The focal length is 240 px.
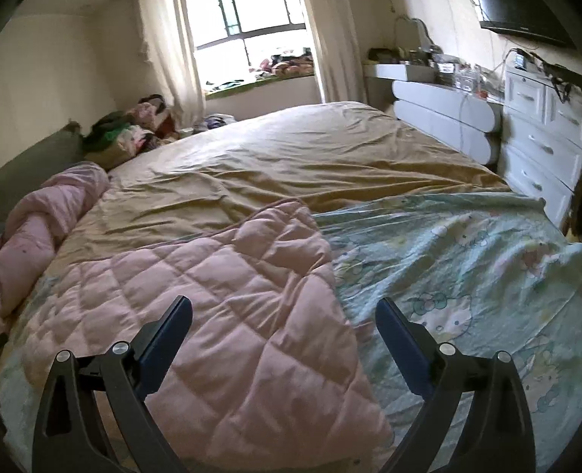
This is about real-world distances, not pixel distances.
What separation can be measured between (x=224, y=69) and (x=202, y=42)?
0.556m

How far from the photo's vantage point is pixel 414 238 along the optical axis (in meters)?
0.322

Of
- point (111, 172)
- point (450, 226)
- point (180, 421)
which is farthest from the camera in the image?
point (111, 172)

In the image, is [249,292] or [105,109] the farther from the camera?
[105,109]

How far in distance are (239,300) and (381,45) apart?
9.538 feet

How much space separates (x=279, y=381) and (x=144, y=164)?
1432 mm

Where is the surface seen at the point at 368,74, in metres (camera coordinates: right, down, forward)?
(0.837, -1.714, 1.955)

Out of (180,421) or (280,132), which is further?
(280,132)

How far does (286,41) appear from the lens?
2257 mm

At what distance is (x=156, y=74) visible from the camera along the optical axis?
1707mm

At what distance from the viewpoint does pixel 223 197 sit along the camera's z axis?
54.0 centimetres

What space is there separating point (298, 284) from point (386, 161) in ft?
1.500

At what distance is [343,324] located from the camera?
168 mm

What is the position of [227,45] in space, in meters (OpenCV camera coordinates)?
(-0.794, -2.479, 2.198)

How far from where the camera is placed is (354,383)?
13.7 cm

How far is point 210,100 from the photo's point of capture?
2.176 metres

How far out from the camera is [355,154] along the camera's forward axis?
1.940ft

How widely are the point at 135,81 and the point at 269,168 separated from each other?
2.644 m

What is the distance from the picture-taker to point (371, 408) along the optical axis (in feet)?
0.420

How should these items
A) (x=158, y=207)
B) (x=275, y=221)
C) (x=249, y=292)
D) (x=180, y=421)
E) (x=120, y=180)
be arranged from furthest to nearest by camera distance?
1. (x=120, y=180)
2. (x=158, y=207)
3. (x=275, y=221)
4. (x=249, y=292)
5. (x=180, y=421)

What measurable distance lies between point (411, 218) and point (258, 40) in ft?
10.480

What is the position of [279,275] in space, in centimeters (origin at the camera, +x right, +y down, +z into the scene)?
(-1.1, 3.8, 22.5)
